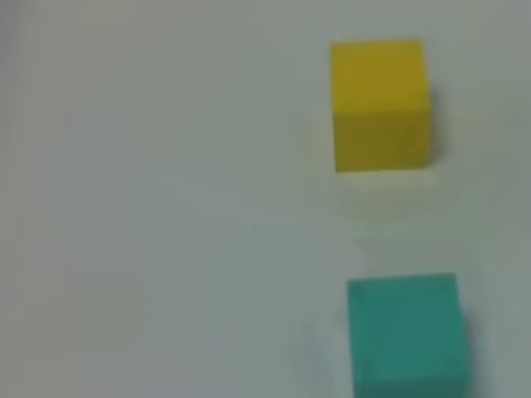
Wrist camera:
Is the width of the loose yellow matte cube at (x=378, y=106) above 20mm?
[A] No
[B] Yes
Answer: [B]
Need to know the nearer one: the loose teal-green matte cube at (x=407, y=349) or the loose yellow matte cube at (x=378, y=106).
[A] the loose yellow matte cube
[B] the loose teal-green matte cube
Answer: [B]
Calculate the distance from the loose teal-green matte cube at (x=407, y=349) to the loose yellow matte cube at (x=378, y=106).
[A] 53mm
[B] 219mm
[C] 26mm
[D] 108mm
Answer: [D]
